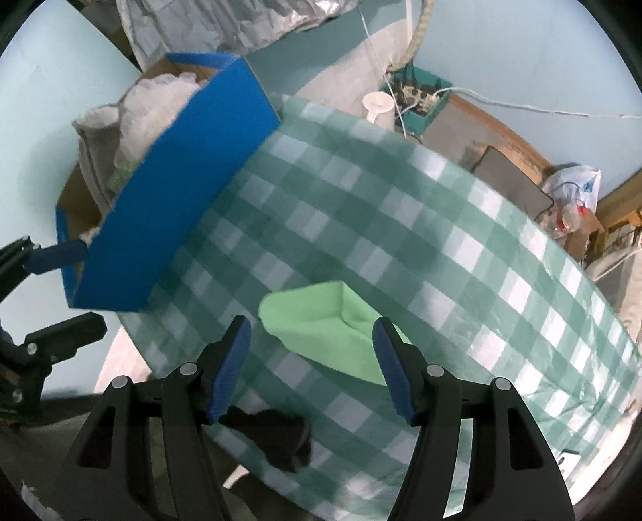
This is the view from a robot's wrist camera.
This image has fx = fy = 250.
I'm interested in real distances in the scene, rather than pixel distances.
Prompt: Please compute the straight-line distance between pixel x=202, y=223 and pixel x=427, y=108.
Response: Roughly 1089 millimeters

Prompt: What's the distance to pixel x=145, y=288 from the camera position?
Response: Roughly 254 millimeters

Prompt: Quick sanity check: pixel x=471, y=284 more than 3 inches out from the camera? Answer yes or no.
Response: Yes

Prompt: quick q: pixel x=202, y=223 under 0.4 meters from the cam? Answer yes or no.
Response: Yes

